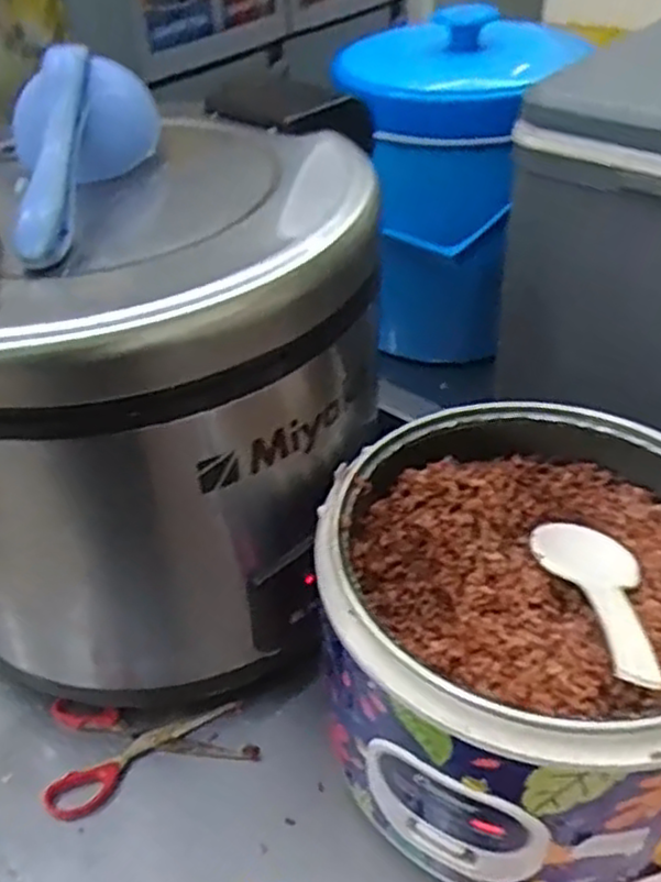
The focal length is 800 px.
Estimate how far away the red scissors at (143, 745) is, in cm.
58.6
